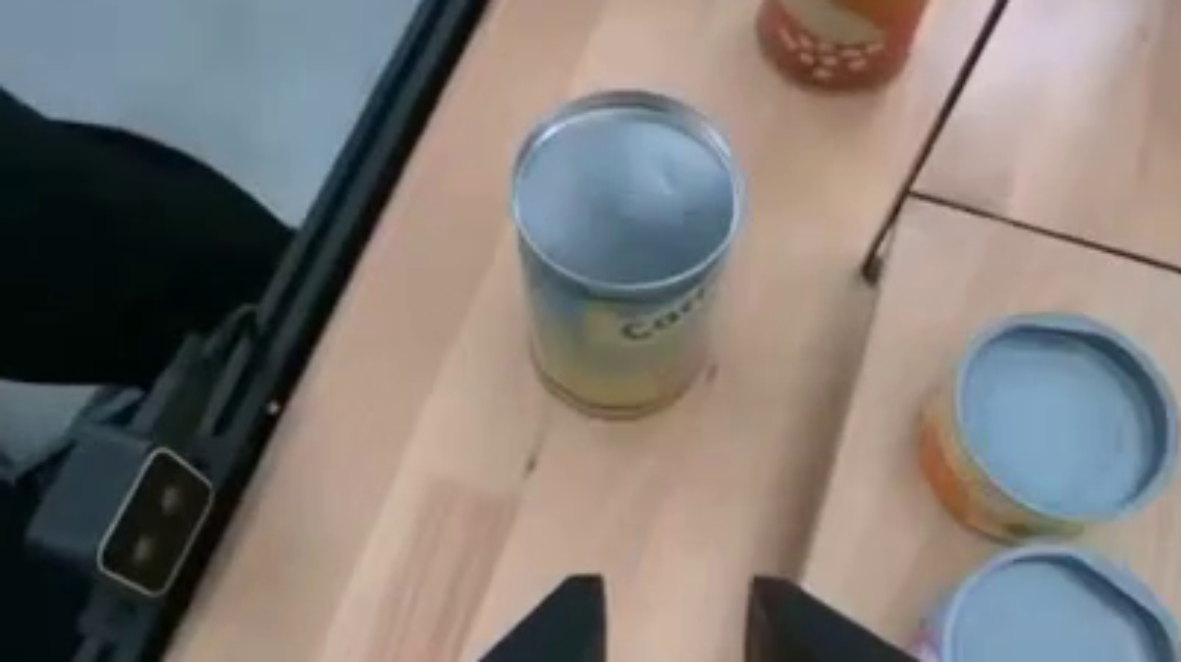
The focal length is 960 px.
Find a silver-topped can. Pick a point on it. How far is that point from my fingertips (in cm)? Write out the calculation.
Where the fingertips would meet: at (690, 624), depth: about 10.9 cm
Silver-topped can: at (625, 180), depth: about 27.5 cm
Ahead = object depth - fingertip depth = 27.5 - 10.9 = 16.6 cm
Right of the fingertips: about -0.3 cm
Down from the fingertips: about -10.0 cm
Distance = sqrt(ahead^2 + right^2 + down^2) = sqrt(16.6^2 + (-0.3)^2 + (-10.0)^2) = 19.4 cm
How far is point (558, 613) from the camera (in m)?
0.09
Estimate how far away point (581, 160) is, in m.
0.28
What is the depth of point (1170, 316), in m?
0.32
